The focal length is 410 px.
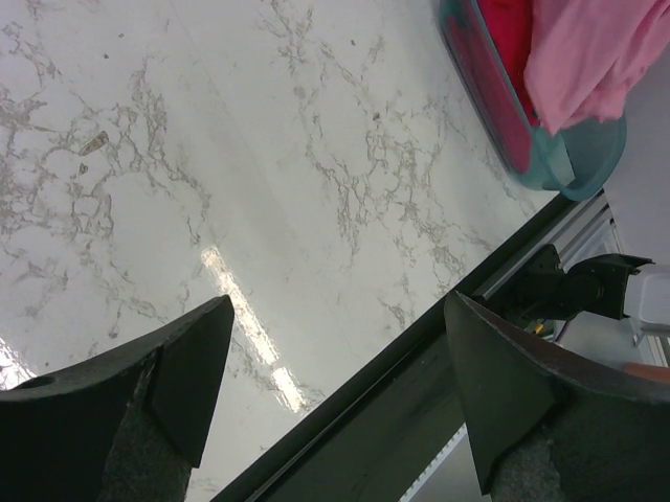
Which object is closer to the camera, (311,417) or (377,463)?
(311,417)

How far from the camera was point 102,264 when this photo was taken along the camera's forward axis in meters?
0.311

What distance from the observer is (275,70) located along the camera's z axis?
1.303 feet

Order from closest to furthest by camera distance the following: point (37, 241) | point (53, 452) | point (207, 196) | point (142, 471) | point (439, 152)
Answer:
point (53, 452), point (142, 471), point (37, 241), point (207, 196), point (439, 152)

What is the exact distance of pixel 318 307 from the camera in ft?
1.345

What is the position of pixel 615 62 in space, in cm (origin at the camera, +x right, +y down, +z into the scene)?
(31.5, -21.9, 46.6)

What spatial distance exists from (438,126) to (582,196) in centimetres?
21.9

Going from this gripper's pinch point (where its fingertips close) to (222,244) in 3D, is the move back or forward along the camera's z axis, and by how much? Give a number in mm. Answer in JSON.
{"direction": "forward", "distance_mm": 212}

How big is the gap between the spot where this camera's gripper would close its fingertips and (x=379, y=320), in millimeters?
308

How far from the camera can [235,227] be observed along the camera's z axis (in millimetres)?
368

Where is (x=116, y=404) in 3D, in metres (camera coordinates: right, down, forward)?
(-0.041, 0.028, 0.074)

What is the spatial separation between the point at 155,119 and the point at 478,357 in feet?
1.067

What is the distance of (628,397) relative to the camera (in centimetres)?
6.2

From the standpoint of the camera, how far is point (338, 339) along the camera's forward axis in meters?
0.420

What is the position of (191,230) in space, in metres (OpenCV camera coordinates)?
(-0.127, -0.019, 0.347)

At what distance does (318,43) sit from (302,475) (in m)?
0.432

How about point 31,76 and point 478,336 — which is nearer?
point 478,336

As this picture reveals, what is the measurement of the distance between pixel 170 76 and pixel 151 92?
2.2 cm

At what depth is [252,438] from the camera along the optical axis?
0.366 meters

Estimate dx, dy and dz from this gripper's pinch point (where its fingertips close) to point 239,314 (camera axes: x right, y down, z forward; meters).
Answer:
(-0.089, 0.036, 0.217)

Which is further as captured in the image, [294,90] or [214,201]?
[294,90]

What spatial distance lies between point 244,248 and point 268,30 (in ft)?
0.702

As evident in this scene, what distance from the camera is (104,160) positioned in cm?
31.5

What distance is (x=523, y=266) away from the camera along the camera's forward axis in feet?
1.927

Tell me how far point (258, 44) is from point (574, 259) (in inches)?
22.75

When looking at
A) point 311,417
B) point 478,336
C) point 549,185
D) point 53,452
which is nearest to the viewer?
point 53,452

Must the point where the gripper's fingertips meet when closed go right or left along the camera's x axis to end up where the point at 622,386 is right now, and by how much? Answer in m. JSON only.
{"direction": "right", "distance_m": 0.053}
